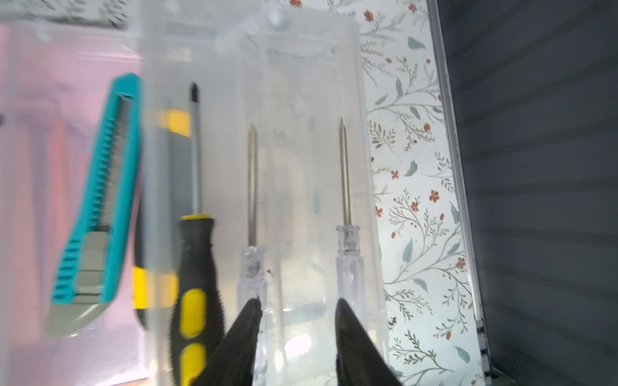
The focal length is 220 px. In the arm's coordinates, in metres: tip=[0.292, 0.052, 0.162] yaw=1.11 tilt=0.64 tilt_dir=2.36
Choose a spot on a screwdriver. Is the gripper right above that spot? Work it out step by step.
Screwdriver: at (196, 326)
Spot straight below the gripper: (264, 256)
Gap right in the image ≈ -0.043 m
Gap up in the image ≈ -0.009 m
Image right, in the arm's axes = (cos(yaw), sin(yaw)) = (cos(1.11), sin(1.11)) = (0.445, 0.896)
Image up, in the arm's axes = (-sin(yaw), cos(yaw)) = (-0.896, 0.445)
Move = gap right * image right + gap up * image up = -0.043 * (0.445, 0.896) + (-0.009) * (-0.896, 0.445) = (-0.011, -0.043) m
New position = tip + move = (0.292, 0.052) + (-0.011, -0.043) = (0.281, 0.009) m
Length of the move = sqrt((-0.011)^2 + (-0.043)^2) = 0.044 m
Lined up (within 0.02 m)? 0.044 >= 0.02, so no
